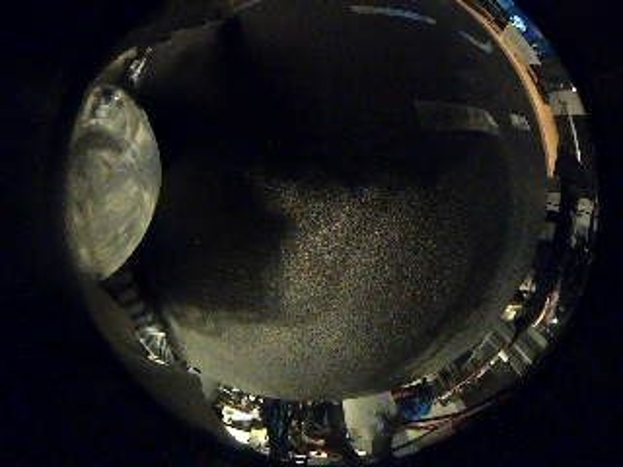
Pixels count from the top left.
Input: Where along the depth axis is the spot at column 331, row 273, counting from the camera in cm?
Output: Approximately 4.0cm
Input: what depth is the spot at column 444, row 285 at
Answer in cm.
Output: Approximately 4.2cm
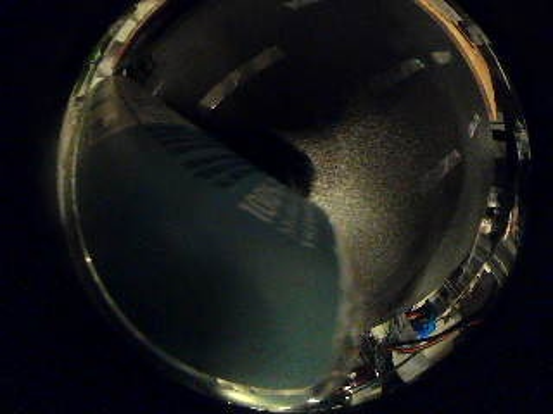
Input: Where along the depth axis is the spot at column 334, row 202, counting from the camera in cm?
Output: Approximately 5.9cm
Input: what depth is the spot at column 396, row 266 at
Answer in cm.
Output: Approximately 6.4cm
